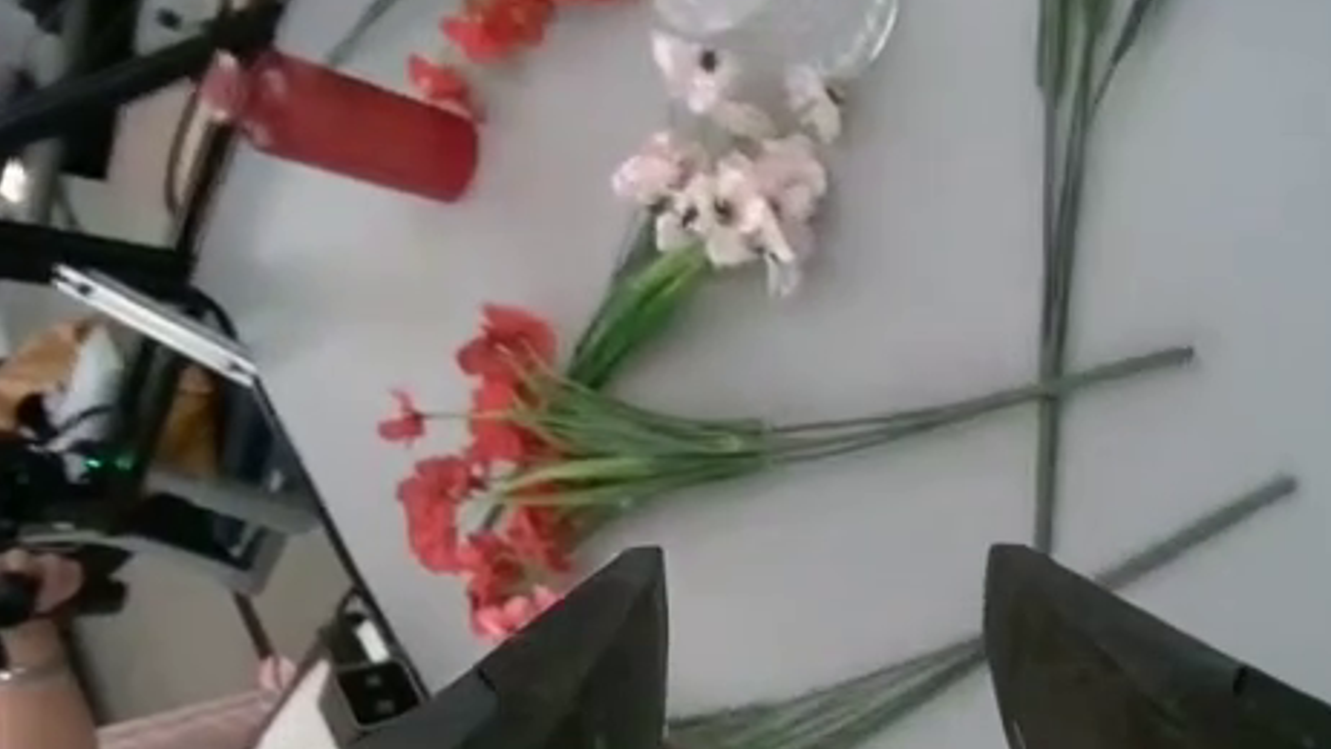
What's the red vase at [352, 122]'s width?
5.0 cm
